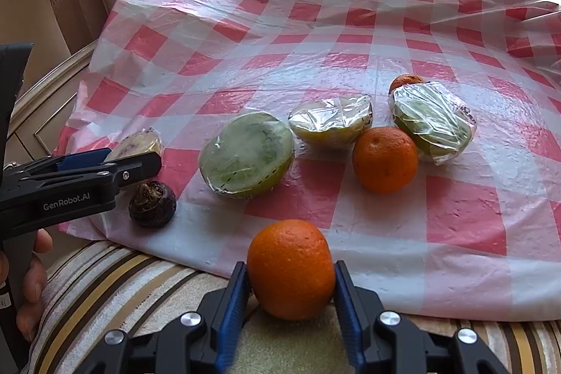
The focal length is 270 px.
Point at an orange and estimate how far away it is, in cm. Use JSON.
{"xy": [291, 273], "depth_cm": 9.8}
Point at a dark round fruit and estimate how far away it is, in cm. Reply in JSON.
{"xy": [153, 203], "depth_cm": 16.5}
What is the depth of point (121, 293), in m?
0.12
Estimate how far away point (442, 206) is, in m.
0.15
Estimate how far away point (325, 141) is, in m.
0.16
